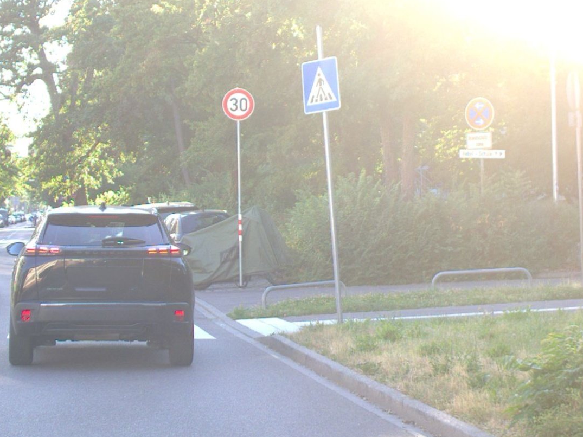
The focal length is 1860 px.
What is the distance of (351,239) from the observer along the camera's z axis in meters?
34.4

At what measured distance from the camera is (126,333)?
56.8 feet

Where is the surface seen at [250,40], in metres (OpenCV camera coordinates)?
(-0.97, -4.25, 44.61)

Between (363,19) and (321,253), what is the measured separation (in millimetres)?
4417

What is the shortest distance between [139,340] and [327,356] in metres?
1.81

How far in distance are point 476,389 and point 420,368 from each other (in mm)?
1951

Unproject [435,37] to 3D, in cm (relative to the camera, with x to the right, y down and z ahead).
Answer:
(266, -333, 3442)

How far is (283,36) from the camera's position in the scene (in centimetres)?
4144

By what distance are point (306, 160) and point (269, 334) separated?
72.0 feet

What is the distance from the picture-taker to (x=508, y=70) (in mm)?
41611

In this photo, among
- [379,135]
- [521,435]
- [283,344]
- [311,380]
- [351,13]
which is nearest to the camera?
[521,435]

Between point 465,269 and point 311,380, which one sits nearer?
point 311,380

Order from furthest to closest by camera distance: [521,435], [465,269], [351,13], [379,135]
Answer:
1. [379,135]
2. [351,13]
3. [465,269]
4. [521,435]

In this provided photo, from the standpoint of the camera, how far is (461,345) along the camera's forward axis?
17.1m

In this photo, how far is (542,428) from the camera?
10.0 m

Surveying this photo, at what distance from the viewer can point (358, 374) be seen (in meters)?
15.7

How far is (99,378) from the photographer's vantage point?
53.0 ft

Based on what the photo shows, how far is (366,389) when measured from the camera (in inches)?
602

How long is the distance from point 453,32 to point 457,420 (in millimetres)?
22913

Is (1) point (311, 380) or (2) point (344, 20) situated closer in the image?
(1) point (311, 380)

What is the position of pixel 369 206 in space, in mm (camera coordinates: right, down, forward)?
(1444, -225, 34625)

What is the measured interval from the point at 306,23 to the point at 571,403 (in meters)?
31.4

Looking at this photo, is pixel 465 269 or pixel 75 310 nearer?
pixel 75 310
